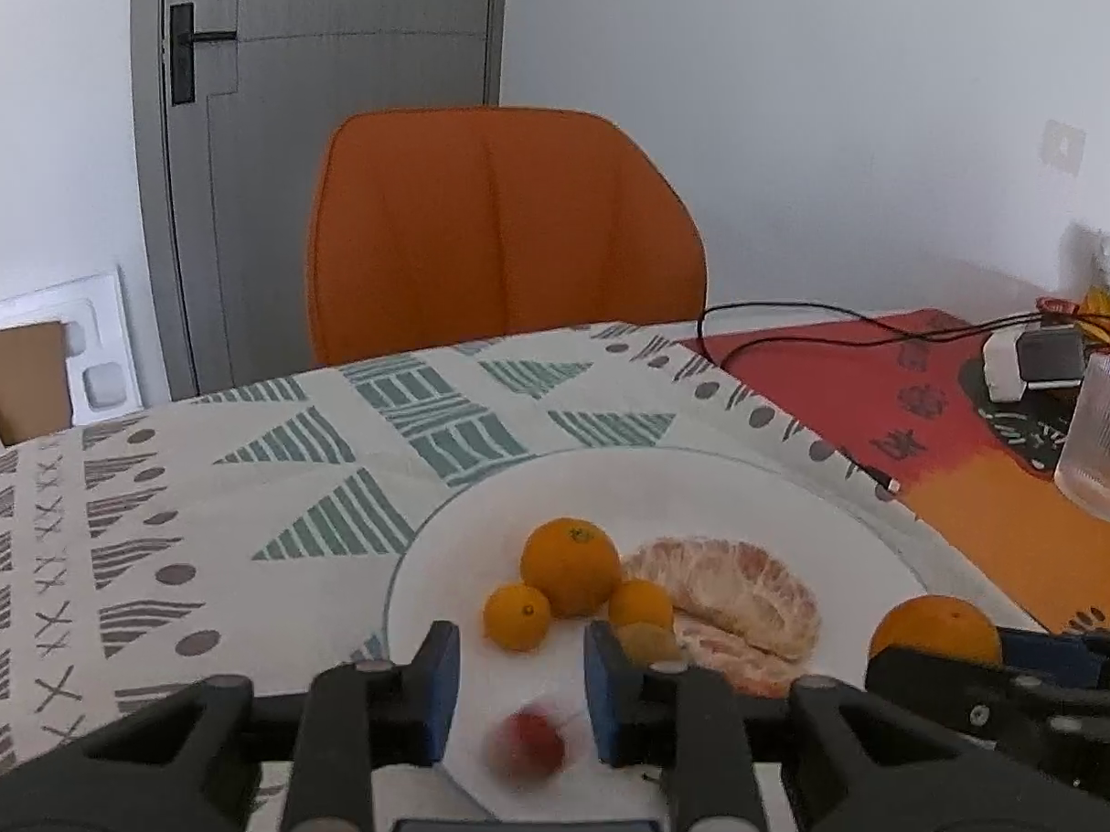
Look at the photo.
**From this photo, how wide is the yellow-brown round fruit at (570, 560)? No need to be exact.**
4 centimetres

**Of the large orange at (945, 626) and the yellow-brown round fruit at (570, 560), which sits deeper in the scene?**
the yellow-brown round fruit

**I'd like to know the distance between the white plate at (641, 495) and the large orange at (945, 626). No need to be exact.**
15 centimetres

